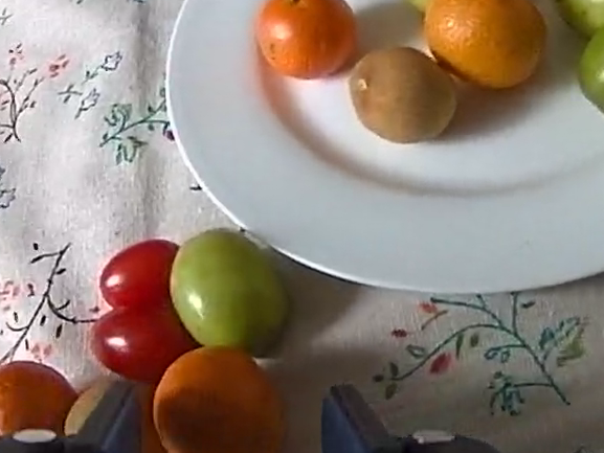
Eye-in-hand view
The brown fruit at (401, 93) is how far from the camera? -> 19.3 cm from the camera.
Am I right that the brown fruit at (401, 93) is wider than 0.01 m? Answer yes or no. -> Yes
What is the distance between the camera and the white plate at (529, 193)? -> It's about 18.2 cm away.
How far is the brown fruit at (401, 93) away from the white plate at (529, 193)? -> Roughly 4.1 cm.
